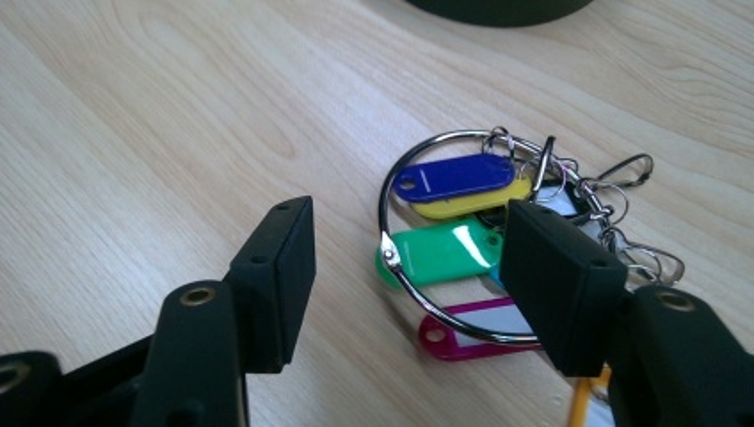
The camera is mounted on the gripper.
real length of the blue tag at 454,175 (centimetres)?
4.7 cm.

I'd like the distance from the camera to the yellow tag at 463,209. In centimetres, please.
14.2 cm.

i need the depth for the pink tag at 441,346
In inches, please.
5.0 in.

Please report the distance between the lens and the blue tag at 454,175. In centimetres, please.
15.0 cm.

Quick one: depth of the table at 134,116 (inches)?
6.4 in.

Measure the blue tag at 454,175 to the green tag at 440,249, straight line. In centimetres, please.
3.0 cm.

